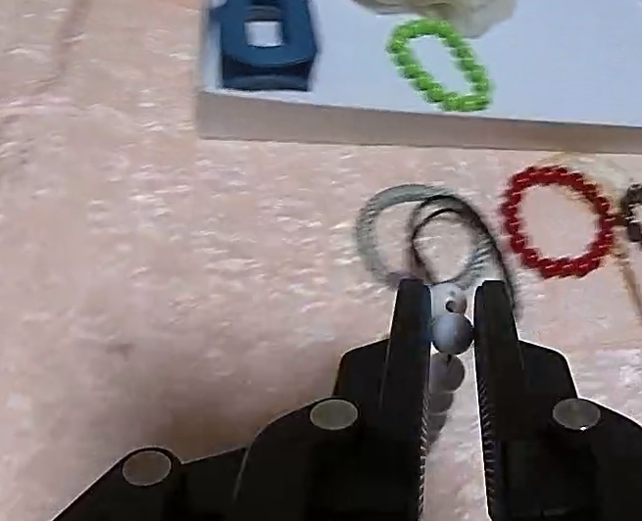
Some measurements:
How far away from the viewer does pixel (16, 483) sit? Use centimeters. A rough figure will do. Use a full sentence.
From the viewpoint of this photo, pixel (16, 483) is 19 cm away.
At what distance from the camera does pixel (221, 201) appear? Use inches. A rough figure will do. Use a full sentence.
The range from the camera to pixel (221, 201) is 10 in.
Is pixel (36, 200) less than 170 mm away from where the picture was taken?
no
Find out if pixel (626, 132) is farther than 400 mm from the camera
no
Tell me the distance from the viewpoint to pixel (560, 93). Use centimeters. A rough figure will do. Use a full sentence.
Pixel (560, 93) appears at a camera distance of 33 cm.
